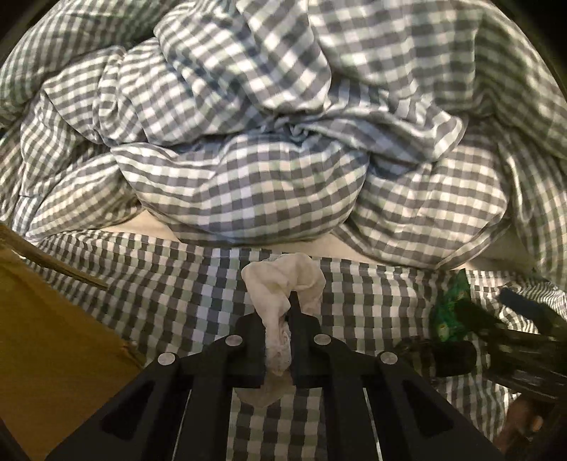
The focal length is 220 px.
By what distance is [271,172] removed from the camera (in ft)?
0.597

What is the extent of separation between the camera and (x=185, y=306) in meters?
0.169

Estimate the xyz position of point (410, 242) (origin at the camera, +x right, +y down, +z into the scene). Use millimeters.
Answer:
(133, 0, 187)

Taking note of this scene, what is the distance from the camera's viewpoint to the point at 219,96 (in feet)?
0.470

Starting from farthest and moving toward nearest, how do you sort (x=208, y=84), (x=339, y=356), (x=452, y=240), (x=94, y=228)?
(x=94, y=228), (x=452, y=240), (x=208, y=84), (x=339, y=356)

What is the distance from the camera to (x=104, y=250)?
7.65 inches

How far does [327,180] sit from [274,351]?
14.5cm

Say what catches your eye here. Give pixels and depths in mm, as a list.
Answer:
- crumpled cream cloth (284,280): 110 mm
- bed sheet (177,284): 181 mm

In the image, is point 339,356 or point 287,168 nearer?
point 339,356

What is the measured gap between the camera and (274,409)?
122 mm

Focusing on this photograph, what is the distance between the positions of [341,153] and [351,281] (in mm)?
111

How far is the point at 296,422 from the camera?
0.375 ft

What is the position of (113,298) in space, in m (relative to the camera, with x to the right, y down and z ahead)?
(-0.157, 0.053, 0.165)

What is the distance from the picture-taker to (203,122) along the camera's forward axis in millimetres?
164

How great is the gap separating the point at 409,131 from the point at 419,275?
0.466 feet

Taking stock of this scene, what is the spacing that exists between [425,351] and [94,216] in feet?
1.240

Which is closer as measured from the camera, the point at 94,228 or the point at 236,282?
the point at 236,282

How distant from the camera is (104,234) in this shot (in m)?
0.205
